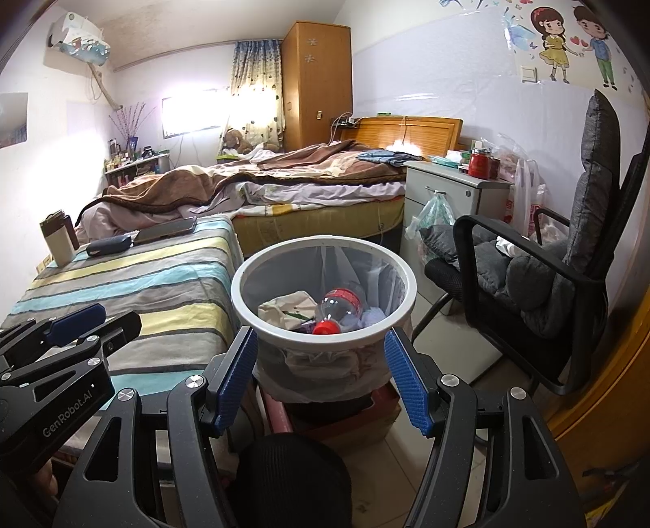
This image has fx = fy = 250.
The camera is separated from the spot at pixel (206, 184) by 1041 millimetres.
In the depth comparison of the spot at pixel (252, 282) and the spot at pixel (389, 178), the closer one is the spot at pixel (252, 282).
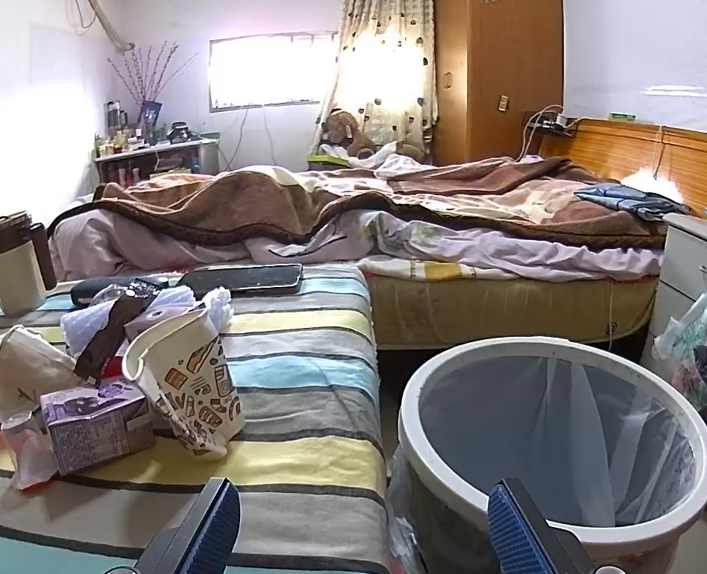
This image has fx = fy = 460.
The camera is separated from the spot at pixel (400, 294) by 964 millimetres.
In the depth comparison of the spot at pixel (526, 183) and the spot at pixel (69, 256), the closer one is the spot at pixel (69, 256).
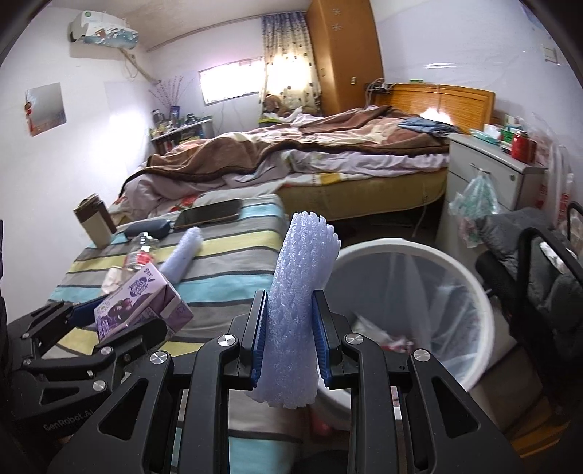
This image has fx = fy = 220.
The camera is separated from the spot at pixel (336, 129) by 1428 millimetres.
In the depth comparison of the spot at pixel (417, 260) and the spot at pixel (125, 251), the closer one is the spot at pixel (417, 260).
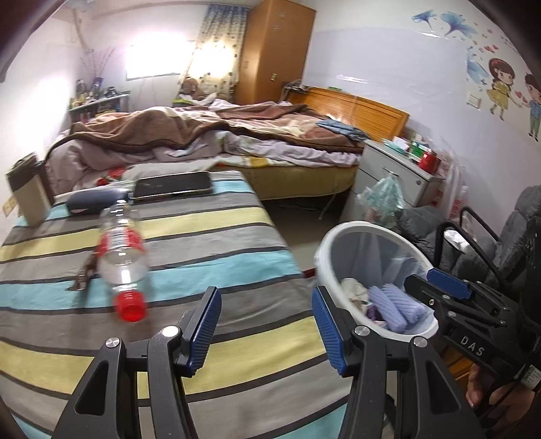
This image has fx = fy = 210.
The camera is separated from the spot at pixel (194, 212) by 314 millimetres.
In the depth comparison of the spot at pixel (389, 251) and the spot at pixel (310, 348), the closer one is the spot at pixel (310, 348).
